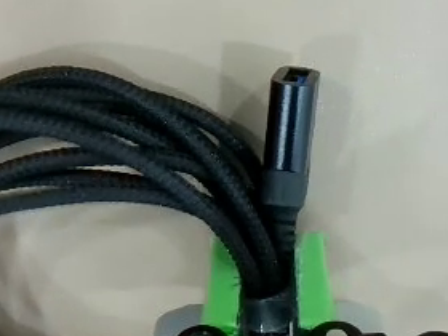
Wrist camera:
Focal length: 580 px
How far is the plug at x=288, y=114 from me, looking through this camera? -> 0.131m
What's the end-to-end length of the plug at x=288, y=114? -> 0.038m
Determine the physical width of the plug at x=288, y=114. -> 0.010m
